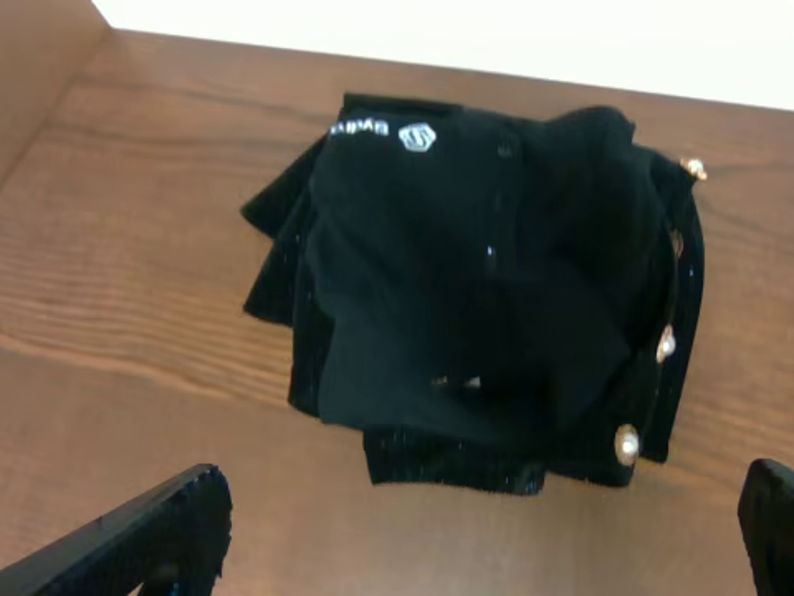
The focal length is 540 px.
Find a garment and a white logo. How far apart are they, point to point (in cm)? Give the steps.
Garment: pixel (478, 280), depth ≈ 33.6 cm
White logo: pixel (416, 133), depth ≈ 35.7 cm
Gap across the image ≈ 10.7 cm
Depth gap = 35.7 - 33.6 = 2.1 cm
Straight-line distance = √(gap across the image² + depth gap²) = √(10.7² + 2.1²) = 10.9 cm
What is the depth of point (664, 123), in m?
0.486
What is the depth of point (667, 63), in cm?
47.0
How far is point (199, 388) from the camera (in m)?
0.405
